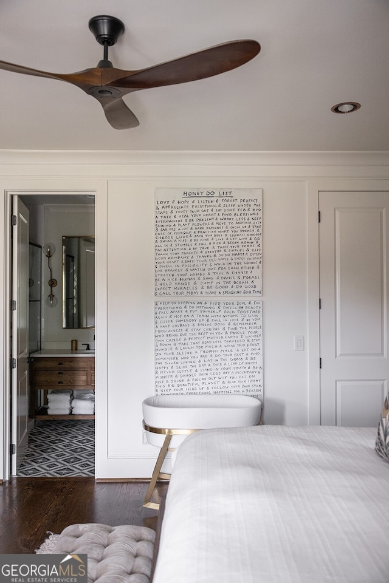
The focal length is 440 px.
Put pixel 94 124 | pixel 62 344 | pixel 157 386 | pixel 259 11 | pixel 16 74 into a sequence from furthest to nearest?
pixel 62 344 > pixel 157 386 > pixel 94 124 > pixel 16 74 > pixel 259 11

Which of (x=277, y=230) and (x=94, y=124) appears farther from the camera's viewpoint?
(x=277, y=230)

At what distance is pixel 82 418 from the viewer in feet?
15.7

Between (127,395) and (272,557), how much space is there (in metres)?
2.44

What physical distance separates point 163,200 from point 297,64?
5.18 feet

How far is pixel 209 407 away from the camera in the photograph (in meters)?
3.21

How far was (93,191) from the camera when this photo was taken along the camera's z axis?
11.2 ft

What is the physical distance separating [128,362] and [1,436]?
1114 mm

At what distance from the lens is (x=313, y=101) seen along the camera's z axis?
2.44 meters

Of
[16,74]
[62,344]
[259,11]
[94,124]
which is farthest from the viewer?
[62,344]

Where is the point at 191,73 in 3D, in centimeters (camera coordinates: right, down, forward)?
(-1, -78, 156)

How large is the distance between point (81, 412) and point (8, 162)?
2756mm

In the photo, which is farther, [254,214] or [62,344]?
[62,344]

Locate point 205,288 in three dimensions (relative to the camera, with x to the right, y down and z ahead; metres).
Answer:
(0.08, -0.02, 3.39)

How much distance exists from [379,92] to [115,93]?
1.47 meters

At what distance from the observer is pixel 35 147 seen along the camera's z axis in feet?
10.6

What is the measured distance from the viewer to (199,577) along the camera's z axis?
38.6 inches

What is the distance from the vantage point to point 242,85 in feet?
7.36

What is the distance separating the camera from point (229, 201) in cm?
341

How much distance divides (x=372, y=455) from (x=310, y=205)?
2.18 meters

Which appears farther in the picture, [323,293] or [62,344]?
[62,344]

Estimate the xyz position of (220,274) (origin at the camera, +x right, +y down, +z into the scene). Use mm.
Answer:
(206, -130, 3395)

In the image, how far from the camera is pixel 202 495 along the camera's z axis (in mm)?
1351
